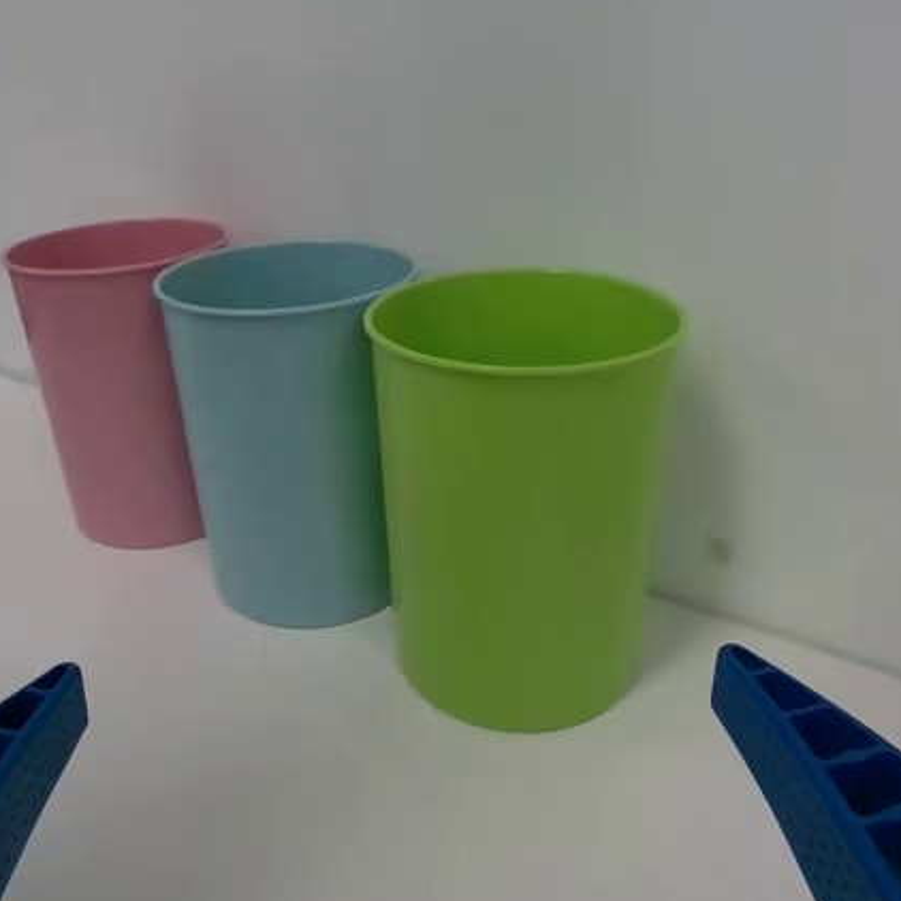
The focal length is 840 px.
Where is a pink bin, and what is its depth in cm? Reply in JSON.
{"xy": [103, 381], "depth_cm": 58.7}
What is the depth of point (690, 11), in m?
0.430
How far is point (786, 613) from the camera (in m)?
0.534
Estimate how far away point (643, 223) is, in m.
0.488
